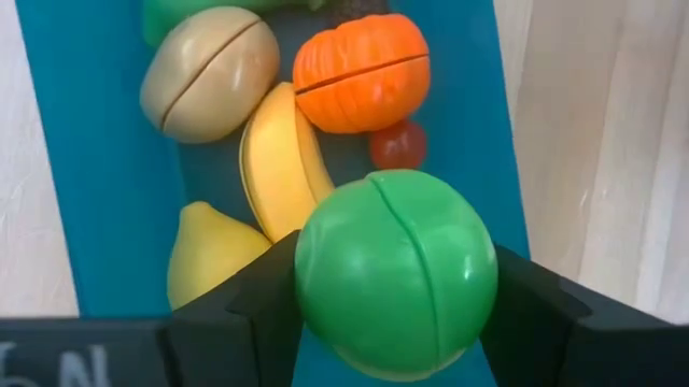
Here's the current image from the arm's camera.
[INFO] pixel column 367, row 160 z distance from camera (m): 0.158
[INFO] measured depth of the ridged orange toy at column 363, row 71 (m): 0.122
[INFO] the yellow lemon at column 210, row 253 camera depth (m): 0.127
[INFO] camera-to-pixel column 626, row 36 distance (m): 0.188
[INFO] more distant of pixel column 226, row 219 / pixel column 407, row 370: pixel column 226, row 219
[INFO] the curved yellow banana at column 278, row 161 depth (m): 0.134
